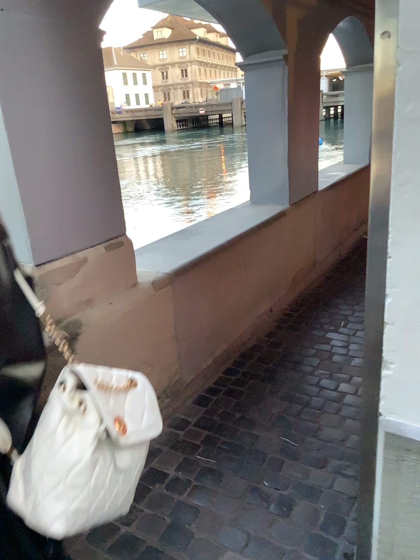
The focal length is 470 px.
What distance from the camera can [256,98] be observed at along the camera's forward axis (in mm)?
3111

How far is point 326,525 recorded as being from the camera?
157 cm

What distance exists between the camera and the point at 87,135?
167 cm

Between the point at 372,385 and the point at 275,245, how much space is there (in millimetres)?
2078

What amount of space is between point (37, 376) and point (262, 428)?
1.39 meters

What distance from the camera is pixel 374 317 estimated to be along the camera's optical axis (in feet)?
3.07

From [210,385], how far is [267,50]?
2108 mm

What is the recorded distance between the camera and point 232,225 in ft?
9.25

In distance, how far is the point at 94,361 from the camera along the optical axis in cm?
178

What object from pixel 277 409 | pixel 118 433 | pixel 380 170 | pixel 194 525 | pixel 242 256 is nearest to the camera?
pixel 118 433

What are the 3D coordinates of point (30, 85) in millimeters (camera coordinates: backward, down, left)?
(-1461, -591, 560)

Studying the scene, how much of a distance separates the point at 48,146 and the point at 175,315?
0.94 m

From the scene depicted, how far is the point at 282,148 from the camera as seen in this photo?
3123 mm

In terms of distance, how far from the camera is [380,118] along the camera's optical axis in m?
0.82

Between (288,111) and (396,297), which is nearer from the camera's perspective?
(396,297)

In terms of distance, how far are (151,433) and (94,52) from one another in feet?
4.48

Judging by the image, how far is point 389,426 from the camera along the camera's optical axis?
3.18 ft

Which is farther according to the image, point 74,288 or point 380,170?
point 74,288

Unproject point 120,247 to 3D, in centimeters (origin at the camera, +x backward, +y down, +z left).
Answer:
(-188, -11, 36)

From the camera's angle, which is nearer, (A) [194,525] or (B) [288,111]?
(A) [194,525]

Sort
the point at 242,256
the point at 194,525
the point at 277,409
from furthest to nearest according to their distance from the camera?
the point at 242,256, the point at 277,409, the point at 194,525

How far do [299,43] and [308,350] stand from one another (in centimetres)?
195

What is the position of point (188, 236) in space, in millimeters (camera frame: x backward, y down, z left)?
(-2635, -213, 118)
